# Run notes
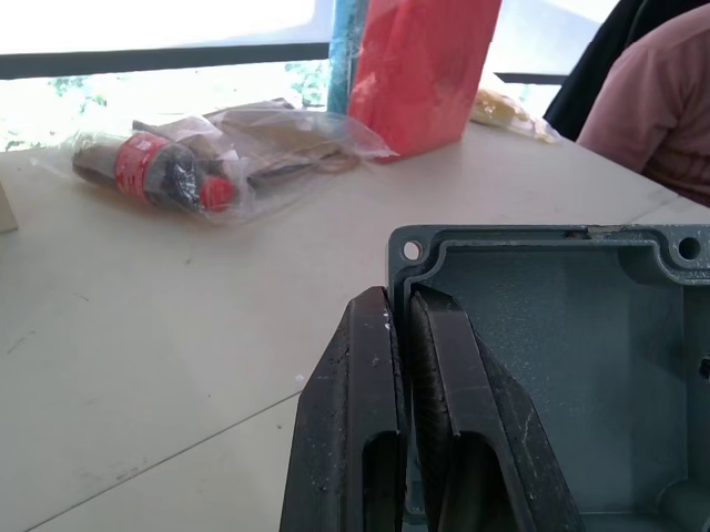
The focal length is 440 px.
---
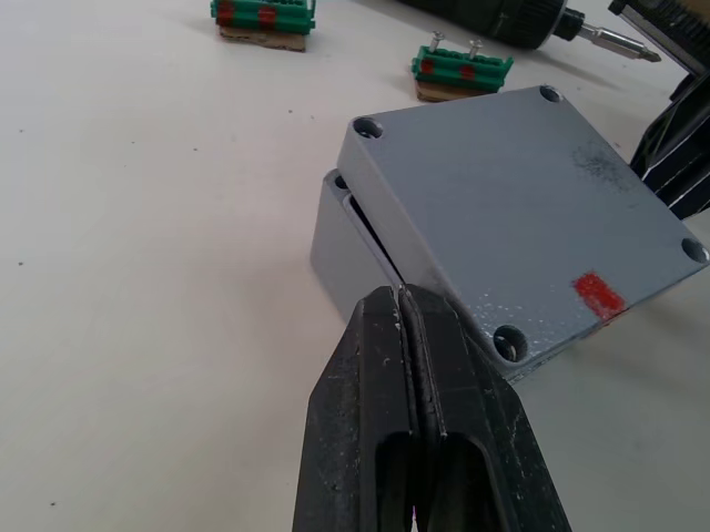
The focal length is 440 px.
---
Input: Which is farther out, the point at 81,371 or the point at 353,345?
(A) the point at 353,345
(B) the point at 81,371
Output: (B)
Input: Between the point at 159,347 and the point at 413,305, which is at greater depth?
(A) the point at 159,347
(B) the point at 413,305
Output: (A)
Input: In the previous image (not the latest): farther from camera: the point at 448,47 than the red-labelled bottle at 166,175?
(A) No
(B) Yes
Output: (B)
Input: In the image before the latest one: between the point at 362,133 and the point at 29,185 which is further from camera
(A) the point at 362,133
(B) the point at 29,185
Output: (A)
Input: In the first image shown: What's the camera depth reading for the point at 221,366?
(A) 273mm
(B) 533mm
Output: (A)
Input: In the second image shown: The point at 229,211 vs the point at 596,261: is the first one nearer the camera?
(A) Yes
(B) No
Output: (B)
